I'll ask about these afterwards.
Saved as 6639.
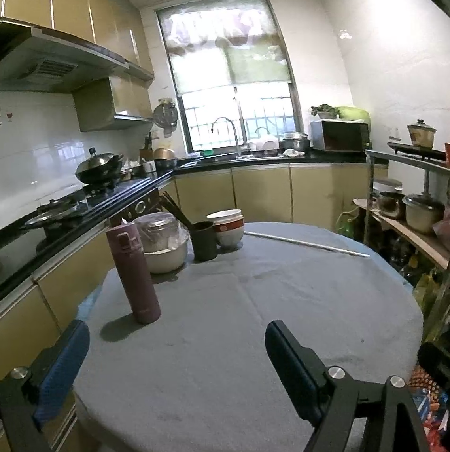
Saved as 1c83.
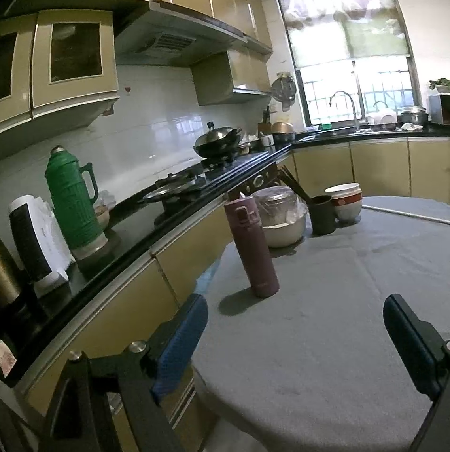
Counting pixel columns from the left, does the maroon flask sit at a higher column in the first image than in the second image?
no
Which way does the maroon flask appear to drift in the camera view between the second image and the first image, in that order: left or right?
left
